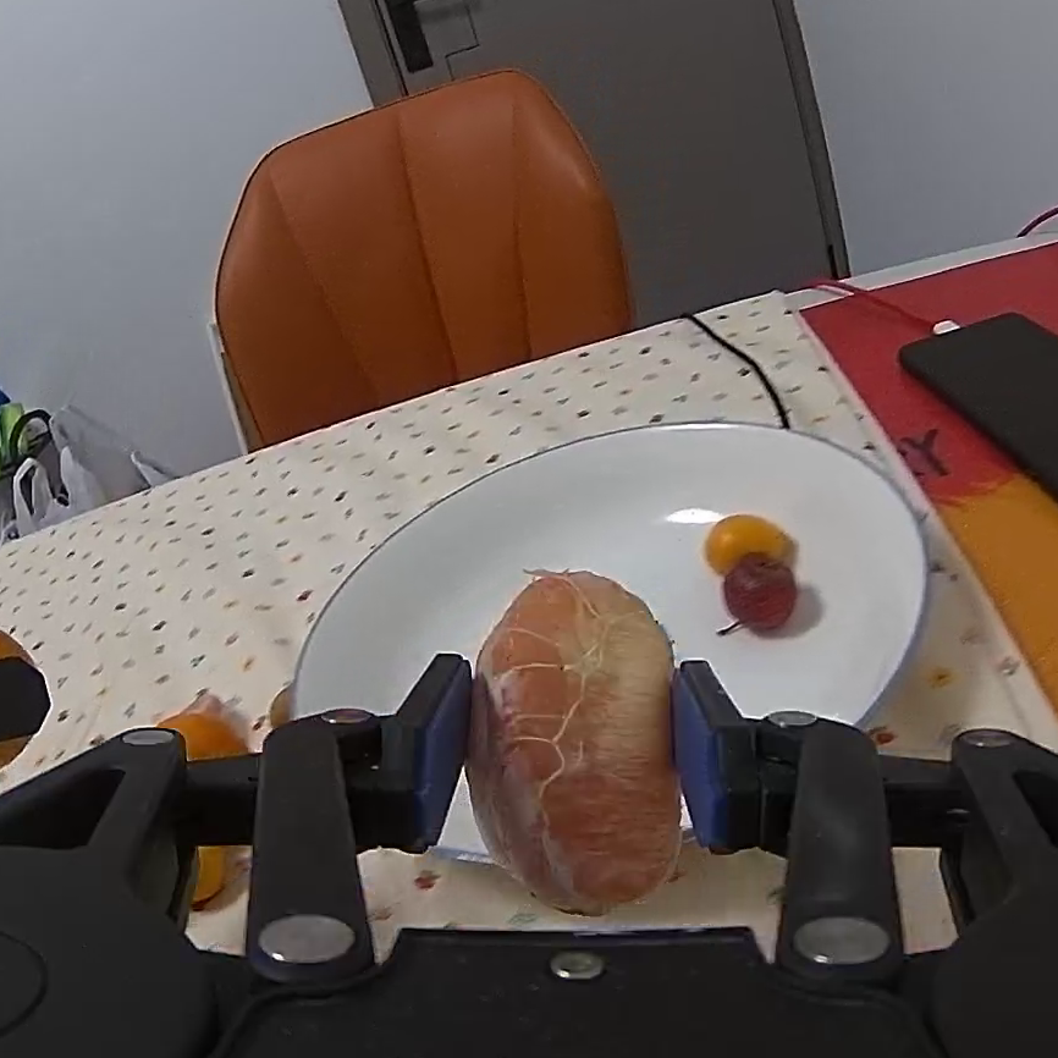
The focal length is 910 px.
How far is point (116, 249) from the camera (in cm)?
183.3
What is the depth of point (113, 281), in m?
1.86
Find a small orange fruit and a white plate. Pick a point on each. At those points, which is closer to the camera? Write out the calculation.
Small orange fruit: at (737, 538), depth ≈ 31.2 cm
White plate: at (622, 505), depth ≈ 36.3 cm
Comparison: 31.2 < 36.3
Closer to the camera: small orange fruit
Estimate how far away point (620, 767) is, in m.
0.12
